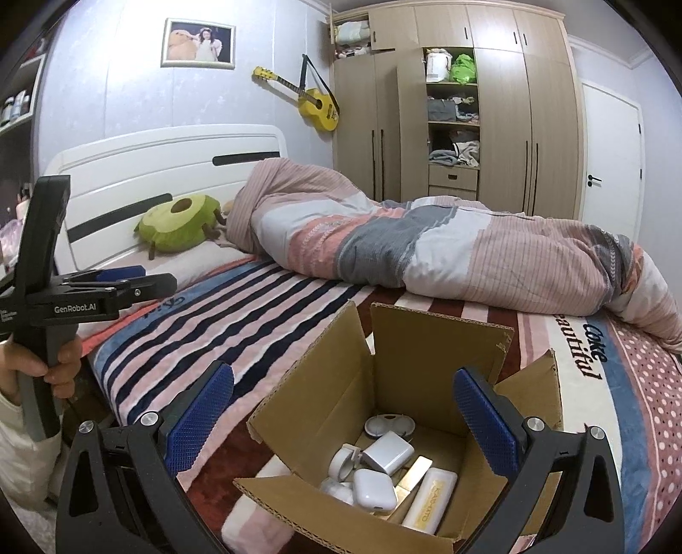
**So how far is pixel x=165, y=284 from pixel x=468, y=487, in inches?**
I get 12.3in.

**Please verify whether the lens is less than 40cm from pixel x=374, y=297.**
no

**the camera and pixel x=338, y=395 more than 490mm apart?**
no

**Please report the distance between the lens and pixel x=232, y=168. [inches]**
Roughly 49.1in from the viewpoint.

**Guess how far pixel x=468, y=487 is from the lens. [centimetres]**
About 16.6cm from the camera.

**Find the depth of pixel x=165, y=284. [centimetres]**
Pixel x=165, y=284 sits about 17.4cm away.

